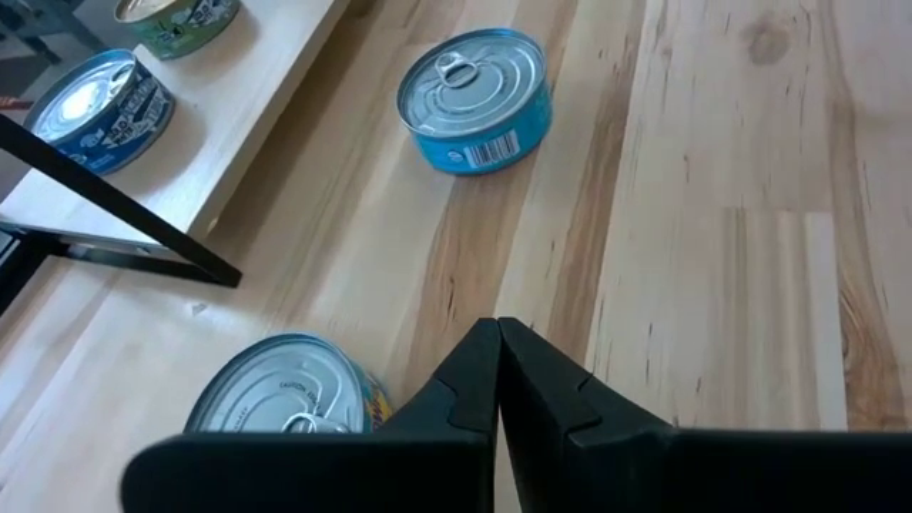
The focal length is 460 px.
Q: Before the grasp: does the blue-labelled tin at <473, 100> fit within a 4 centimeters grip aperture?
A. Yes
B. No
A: B. No
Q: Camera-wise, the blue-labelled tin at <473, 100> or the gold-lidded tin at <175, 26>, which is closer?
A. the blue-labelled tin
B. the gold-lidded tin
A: A. the blue-labelled tin
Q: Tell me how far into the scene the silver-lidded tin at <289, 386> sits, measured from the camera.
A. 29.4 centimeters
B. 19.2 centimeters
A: B. 19.2 centimeters
